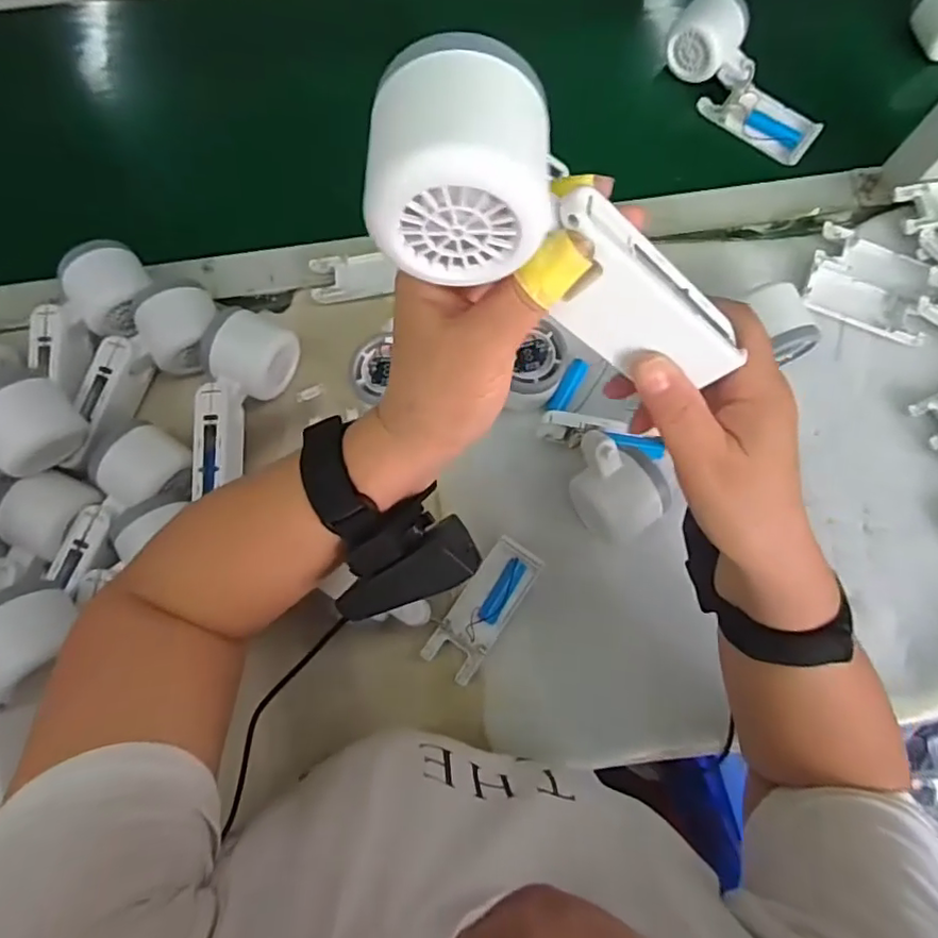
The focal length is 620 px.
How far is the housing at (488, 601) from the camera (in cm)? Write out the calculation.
Opposite edges: (537, 557), (454, 679)
True size ≈ 10.9 cm
Size in pixels = √((537 - 454)² + (679 - 557)²) = 148 px
Distance from the camera = focal length · true size / size in pixels = 620 · 10.9 / 148 = 45.7 cm
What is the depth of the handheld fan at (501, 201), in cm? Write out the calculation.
Opposite edges: (429, 36), (702, 389)
True size ≈ 16.1 cm
Size in pixels = √((702 - 429)² + (389 - 36)²) = 446 px
Distance from the camera = focal length · true size / size in pixels = 620 · 16.1 / 446 = 22.4 cm
